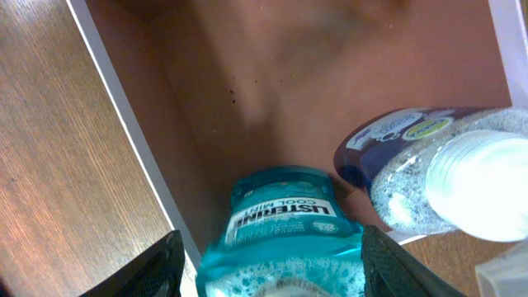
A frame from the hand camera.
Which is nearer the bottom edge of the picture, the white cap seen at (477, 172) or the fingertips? the fingertips
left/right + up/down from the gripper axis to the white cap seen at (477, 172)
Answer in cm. 8.0 cm right and 2.2 cm up
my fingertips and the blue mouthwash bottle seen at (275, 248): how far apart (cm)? 1.7 cm
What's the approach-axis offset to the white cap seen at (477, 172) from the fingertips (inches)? 0.6 in
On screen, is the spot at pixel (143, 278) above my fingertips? no
